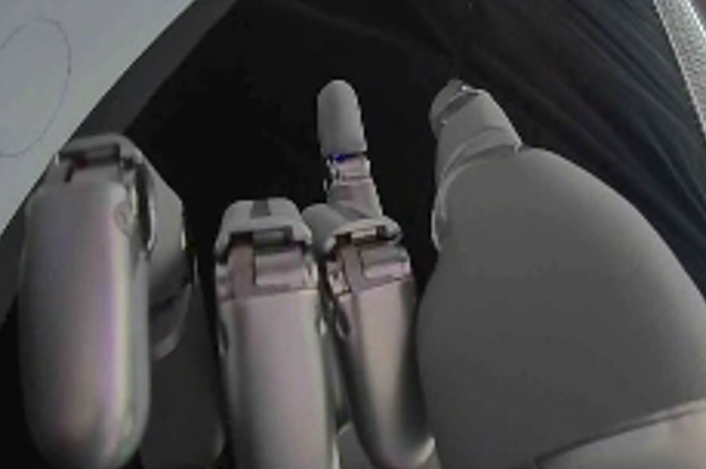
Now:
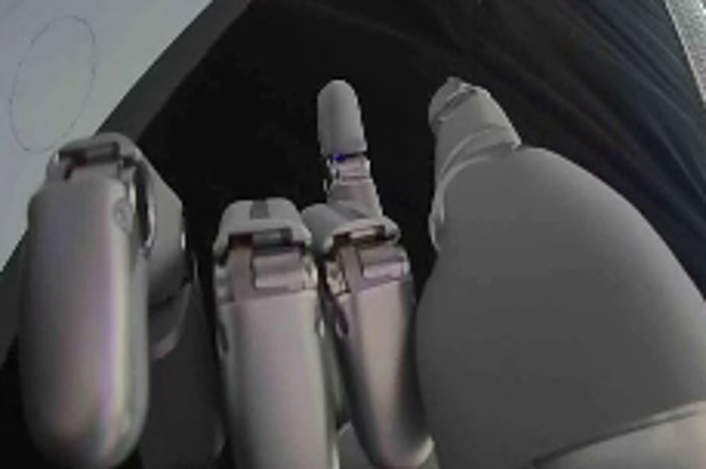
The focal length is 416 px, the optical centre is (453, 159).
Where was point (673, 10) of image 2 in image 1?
[664, 15]
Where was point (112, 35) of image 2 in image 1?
[87, 37]
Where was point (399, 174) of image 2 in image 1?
[393, 177]
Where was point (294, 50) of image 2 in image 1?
[281, 54]
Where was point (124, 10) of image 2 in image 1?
[99, 12]
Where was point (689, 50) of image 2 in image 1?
[679, 55]
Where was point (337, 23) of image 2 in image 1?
[325, 26]
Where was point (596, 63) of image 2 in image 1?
[586, 67]
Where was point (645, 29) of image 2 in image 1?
[636, 33]
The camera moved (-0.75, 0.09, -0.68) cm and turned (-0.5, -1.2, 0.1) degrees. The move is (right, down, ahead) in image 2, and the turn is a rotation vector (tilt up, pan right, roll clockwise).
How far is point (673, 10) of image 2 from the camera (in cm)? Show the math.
Same point in image 1: (664, 15)
Lens distortion: too large to triangulate
Depth ≈ 265.5 cm
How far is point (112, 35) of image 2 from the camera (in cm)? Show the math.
Same point in image 1: (87, 37)
Lens distortion: too large to triangulate
Depth ≈ 19.1 cm
